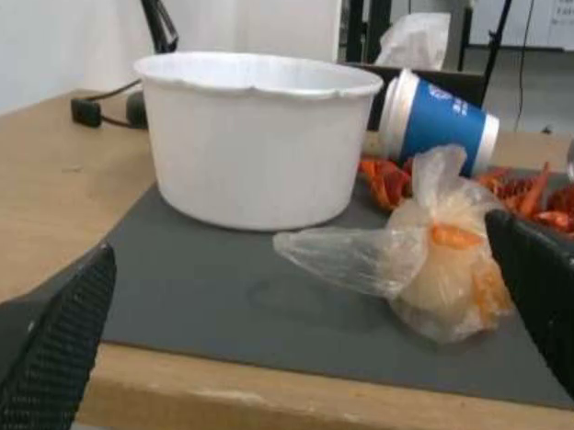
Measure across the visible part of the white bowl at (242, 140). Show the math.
Actual size ≈ 17.9 cm
Endpoints: (150, 132), (360, 151)
Size in pixels = √((360 − 150)² + (151 − 132)²) = 211 px
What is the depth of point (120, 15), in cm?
84.5
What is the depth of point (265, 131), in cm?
33.4
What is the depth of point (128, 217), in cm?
38.9
